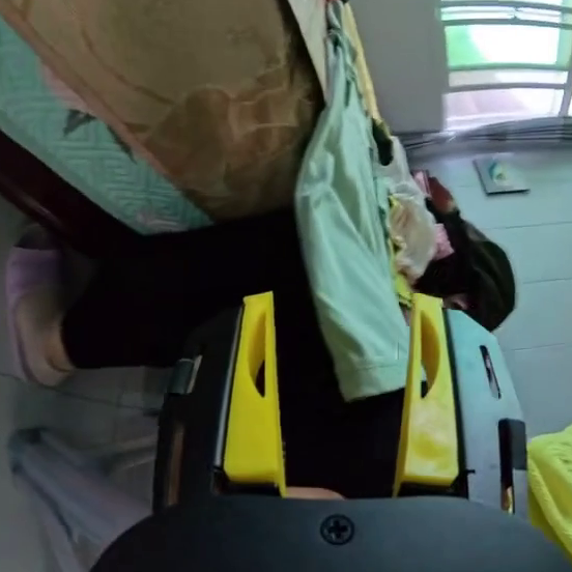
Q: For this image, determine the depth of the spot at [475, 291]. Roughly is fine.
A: Approx. 1.0 m.
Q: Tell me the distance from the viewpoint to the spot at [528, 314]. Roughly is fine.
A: Approx. 1.7 m.
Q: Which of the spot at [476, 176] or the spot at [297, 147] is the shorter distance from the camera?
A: The spot at [297, 147].
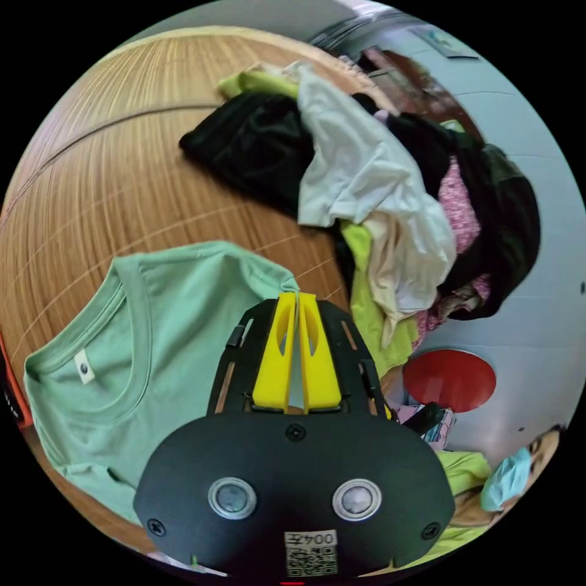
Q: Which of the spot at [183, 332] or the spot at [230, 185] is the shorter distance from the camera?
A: The spot at [183, 332].
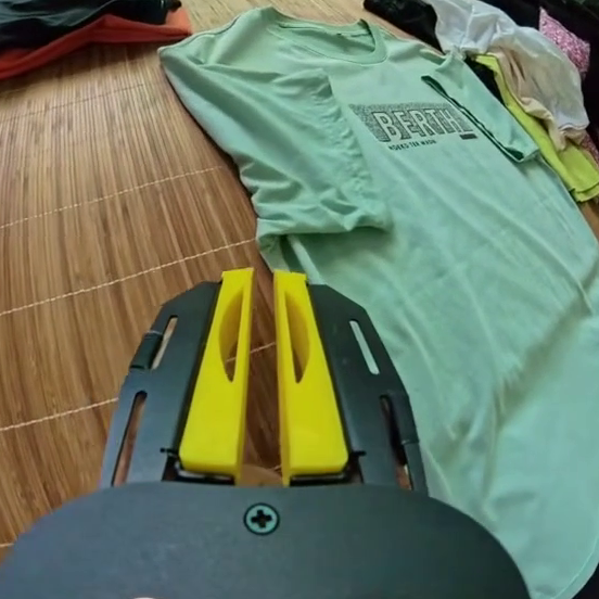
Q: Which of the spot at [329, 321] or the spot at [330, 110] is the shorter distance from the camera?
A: The spot at [329, 321].
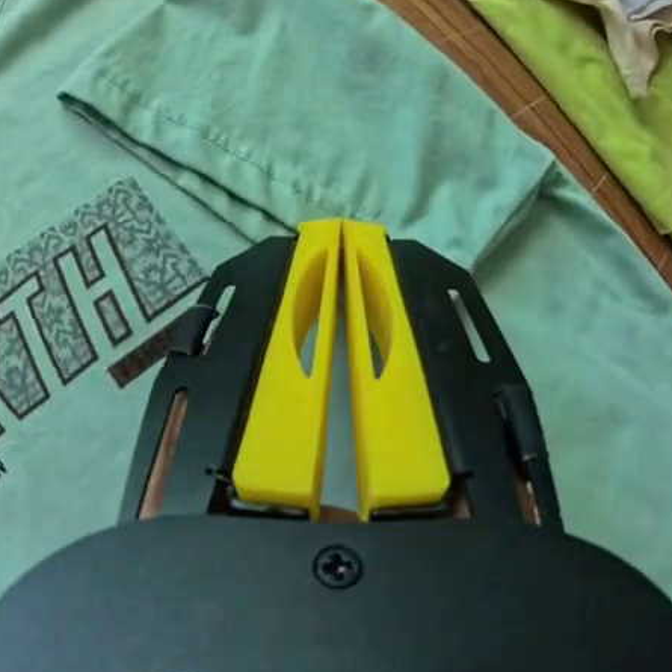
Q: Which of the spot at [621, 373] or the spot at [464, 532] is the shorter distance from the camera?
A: The spot at [464, 532].
